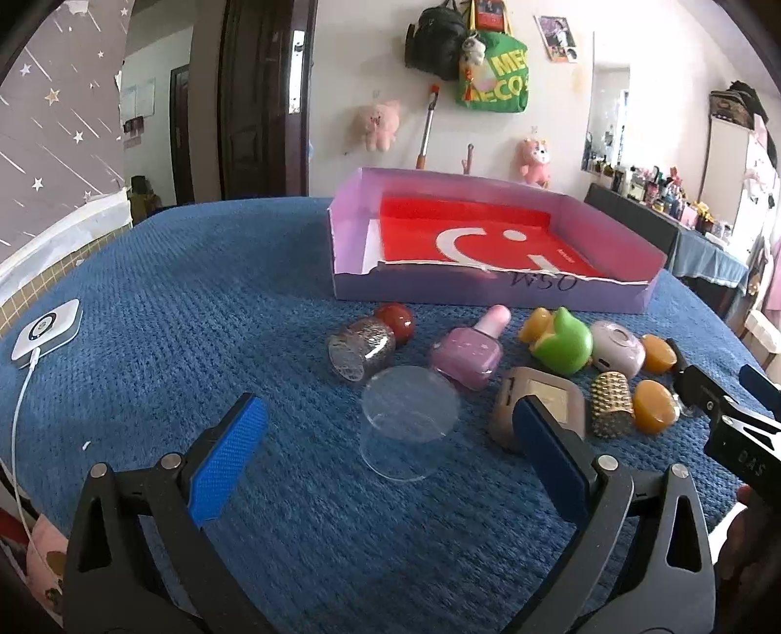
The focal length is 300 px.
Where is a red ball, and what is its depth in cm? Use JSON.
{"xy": [394, 313], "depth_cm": 17.5}
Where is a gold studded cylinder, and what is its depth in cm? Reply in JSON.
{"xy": [611, 410], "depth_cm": 11.6}
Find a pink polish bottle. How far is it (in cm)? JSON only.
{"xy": [467, 355], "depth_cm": 15.3}
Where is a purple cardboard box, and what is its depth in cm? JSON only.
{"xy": [630, 263], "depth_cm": 25.2}
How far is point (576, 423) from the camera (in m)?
0.115
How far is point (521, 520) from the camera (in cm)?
9.4
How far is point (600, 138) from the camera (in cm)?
113.6
